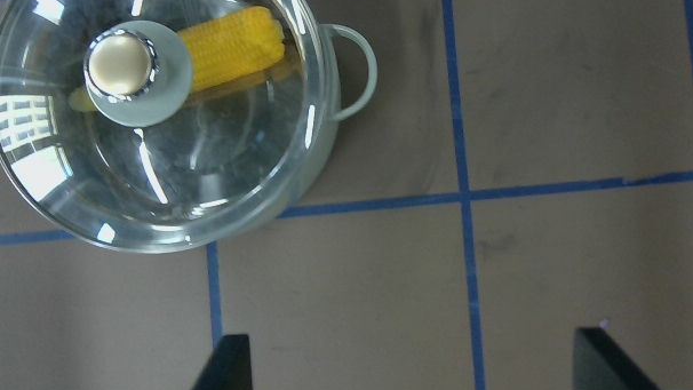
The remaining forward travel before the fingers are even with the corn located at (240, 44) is 26 centimetres.
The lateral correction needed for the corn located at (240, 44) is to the left.
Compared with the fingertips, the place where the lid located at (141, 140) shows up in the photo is higher.
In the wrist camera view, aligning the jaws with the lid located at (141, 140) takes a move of 21 centimetres to the left and 4 centimetres up.
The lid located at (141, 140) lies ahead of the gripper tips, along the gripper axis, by 30 centimetres.
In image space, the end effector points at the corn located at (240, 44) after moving up.
